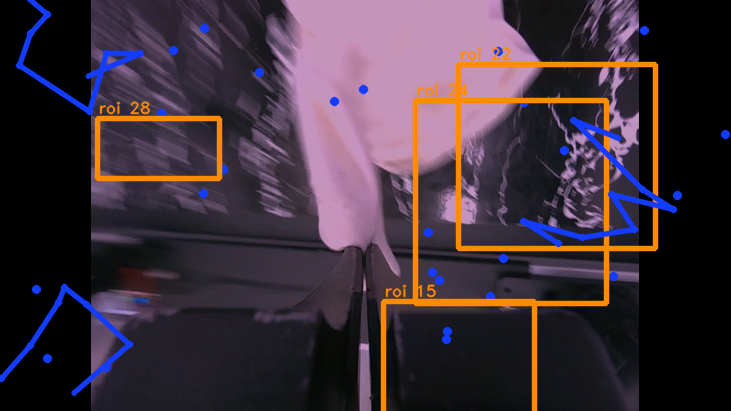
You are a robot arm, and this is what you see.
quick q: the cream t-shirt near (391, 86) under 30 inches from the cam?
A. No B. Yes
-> B
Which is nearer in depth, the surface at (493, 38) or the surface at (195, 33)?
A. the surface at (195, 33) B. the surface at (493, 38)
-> B
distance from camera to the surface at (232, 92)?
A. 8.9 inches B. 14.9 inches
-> B
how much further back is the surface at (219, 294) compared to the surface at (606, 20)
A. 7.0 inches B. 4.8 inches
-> A
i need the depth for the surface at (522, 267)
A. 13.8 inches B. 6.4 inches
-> A
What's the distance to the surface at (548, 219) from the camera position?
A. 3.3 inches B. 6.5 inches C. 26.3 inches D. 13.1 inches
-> D
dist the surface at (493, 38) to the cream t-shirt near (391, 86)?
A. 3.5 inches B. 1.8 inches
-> A
